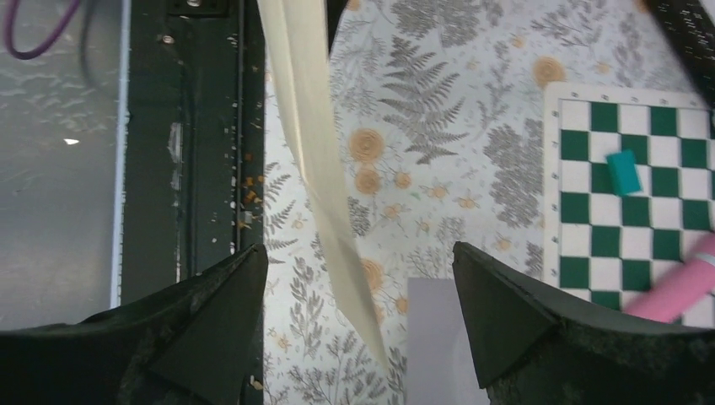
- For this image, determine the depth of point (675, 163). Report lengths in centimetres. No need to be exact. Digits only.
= 43
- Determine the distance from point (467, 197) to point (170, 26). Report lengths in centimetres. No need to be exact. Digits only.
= 39
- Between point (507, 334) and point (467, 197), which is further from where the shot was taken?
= point (467, 197)
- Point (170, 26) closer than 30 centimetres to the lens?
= no
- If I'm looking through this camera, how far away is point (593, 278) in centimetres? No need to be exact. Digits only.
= 41
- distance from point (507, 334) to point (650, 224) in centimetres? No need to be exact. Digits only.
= 44
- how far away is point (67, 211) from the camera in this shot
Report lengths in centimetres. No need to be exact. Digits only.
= 39
